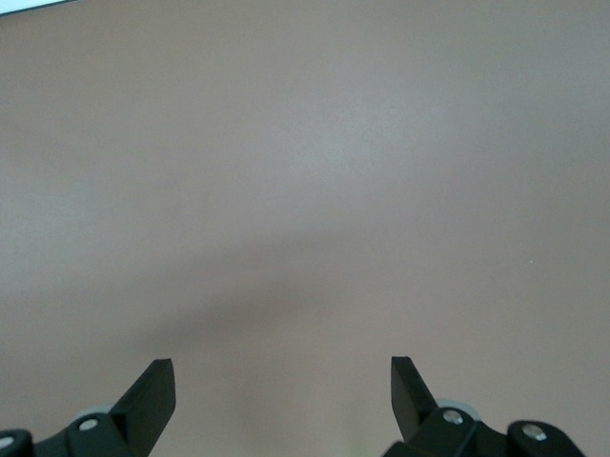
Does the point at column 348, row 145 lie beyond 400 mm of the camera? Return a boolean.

true

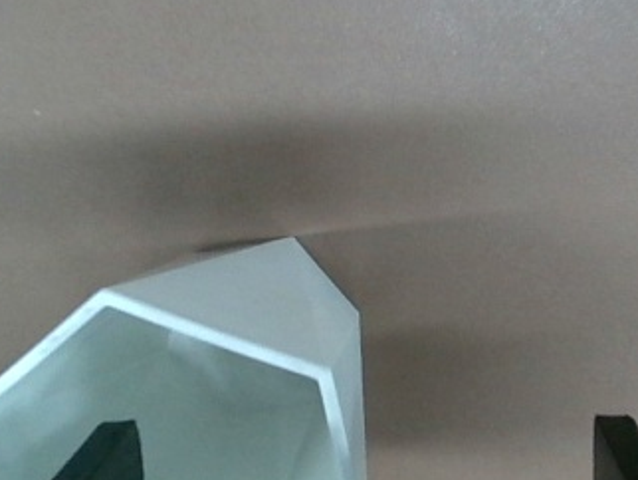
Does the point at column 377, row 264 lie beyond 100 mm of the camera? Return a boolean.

true

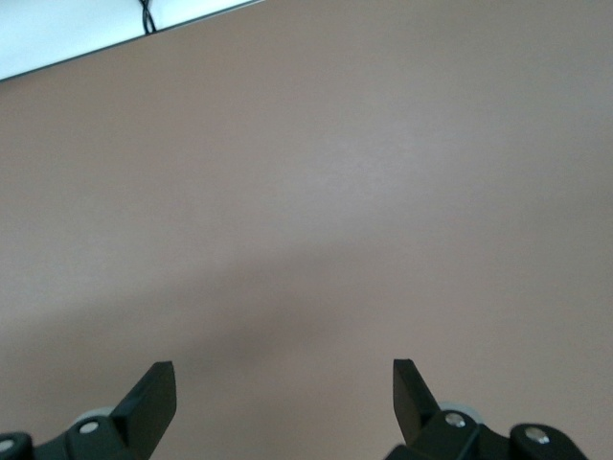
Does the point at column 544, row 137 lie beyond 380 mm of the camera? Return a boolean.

true

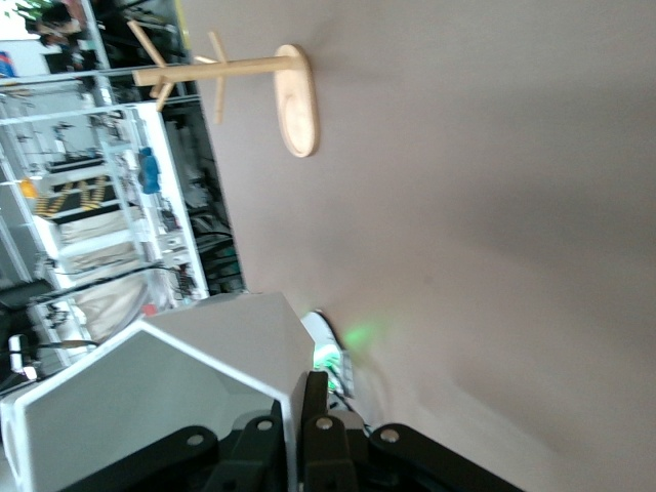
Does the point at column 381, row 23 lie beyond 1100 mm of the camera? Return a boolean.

false

